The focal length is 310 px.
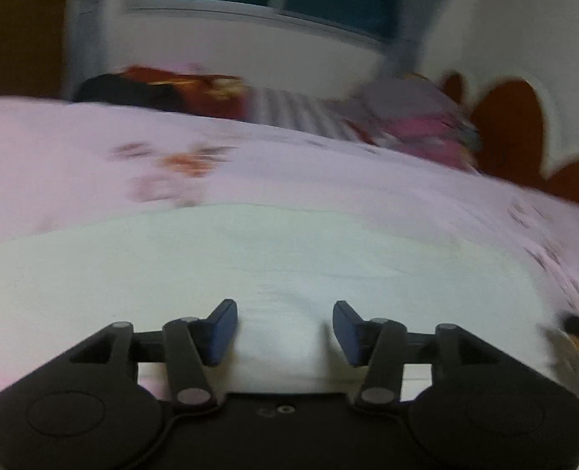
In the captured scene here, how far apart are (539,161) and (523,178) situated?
0.12 m

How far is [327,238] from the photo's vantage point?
281 millimetres

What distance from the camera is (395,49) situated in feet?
5.12

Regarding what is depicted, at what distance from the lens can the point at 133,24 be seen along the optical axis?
1.29m

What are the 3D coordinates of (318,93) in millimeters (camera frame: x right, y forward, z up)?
(174, 1748, 858)

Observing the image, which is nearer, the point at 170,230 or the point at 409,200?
the point at 170,230

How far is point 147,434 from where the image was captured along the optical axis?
0.05 metres

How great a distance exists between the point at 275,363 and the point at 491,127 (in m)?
1.65

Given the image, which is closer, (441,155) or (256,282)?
(256,282)

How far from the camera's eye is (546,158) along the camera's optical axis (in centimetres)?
97.2

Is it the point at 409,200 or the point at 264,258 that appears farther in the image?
the point at 409,200

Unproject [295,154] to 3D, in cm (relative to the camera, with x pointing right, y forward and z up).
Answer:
(0.8, 39.9, 10.6)

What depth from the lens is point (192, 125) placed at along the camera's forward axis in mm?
402

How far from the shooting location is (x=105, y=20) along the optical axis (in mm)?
1213

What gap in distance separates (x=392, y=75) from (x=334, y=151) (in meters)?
1.58

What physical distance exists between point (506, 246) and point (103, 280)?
481 mm

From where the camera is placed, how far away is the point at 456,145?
1.26 m
